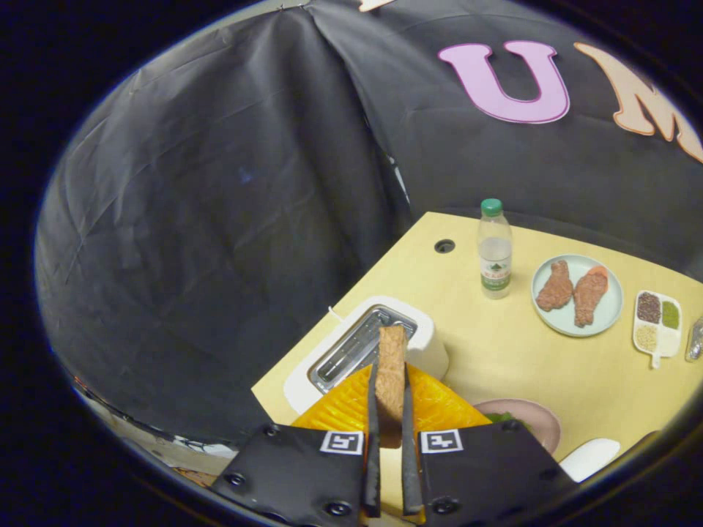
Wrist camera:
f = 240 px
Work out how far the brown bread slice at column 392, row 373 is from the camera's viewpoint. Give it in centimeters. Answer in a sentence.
Seen from the camera, the brown bread slice at column 392, row 373 lies at a depth of 11.7cm.

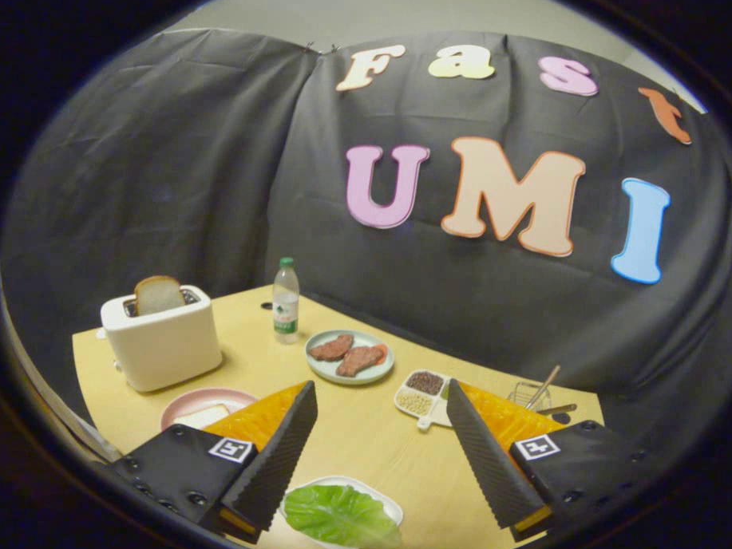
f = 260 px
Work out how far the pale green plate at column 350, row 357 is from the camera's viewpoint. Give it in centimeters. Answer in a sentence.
Seen from the camera, the pale green plate at column 350, row 357 lies at a depth of 57.5cm.

